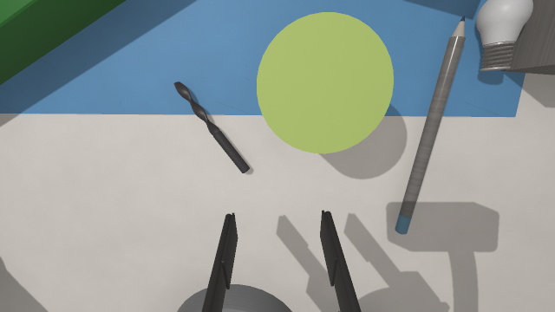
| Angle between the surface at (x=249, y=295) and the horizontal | 90° |
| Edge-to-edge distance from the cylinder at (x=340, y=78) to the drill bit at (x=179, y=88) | 1.5 in |
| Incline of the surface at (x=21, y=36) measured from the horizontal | 90° |
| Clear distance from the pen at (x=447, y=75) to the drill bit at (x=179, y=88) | 4.3 in |
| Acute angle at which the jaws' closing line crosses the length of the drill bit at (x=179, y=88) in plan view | 55° |
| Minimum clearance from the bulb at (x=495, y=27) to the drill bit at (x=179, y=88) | 6.0 in |
